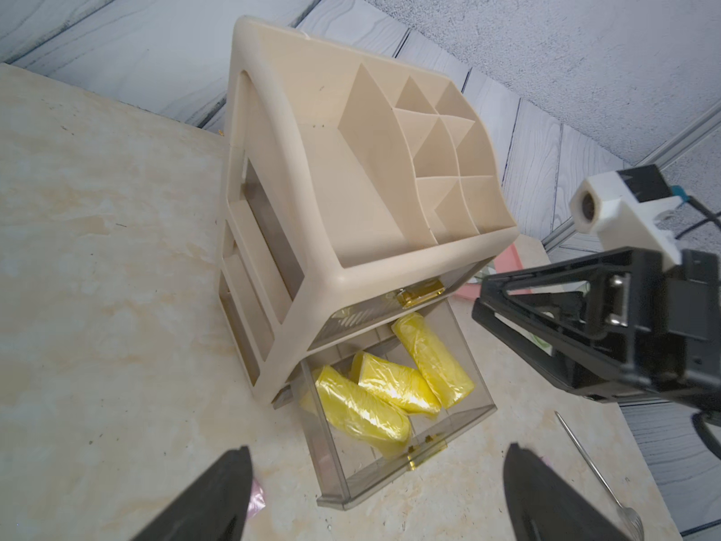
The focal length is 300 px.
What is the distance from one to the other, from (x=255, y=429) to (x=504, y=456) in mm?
364

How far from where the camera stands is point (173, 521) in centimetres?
6.2

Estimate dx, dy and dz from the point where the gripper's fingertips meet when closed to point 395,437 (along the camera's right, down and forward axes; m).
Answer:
(0.030, 0.089, 0.178)

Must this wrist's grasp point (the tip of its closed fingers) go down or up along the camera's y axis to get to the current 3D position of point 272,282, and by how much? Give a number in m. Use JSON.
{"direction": "up", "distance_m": 0.046}

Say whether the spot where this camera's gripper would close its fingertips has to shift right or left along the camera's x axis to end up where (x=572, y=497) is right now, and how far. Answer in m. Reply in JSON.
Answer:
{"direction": "right", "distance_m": 0.047}

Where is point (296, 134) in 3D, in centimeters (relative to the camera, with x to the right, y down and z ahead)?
(-3.3, -6.6, 16.3)

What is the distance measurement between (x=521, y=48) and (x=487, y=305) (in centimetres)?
50.5

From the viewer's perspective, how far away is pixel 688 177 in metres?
0.633

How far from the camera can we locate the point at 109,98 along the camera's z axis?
1.553 feet

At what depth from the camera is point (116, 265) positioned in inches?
13.96

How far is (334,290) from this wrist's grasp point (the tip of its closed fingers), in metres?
0.081

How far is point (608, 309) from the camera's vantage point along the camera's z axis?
0.522 feet

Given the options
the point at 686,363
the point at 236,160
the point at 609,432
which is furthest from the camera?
the point at 609,432

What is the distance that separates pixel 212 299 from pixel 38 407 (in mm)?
168

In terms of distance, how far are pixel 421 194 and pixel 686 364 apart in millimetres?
172

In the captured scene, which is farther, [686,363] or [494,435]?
[494,435]

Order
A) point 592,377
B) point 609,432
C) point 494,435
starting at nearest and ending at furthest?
point 592,377, point 494,435, point 609,432

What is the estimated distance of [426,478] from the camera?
0.372 m

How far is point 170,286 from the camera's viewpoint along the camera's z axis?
367mm

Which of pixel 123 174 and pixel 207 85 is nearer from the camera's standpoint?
pixel 123 174

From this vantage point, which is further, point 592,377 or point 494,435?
point 494,435

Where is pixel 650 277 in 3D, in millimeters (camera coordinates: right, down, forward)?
(151, 4, 153)

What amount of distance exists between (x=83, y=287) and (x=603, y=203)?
1.552 ft

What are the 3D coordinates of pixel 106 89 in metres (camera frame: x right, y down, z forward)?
(-0.383, -0.254, 0.483)

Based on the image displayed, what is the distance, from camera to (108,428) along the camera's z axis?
0.278 metres

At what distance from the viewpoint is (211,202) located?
45.2 cm

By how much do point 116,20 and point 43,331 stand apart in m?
0.389
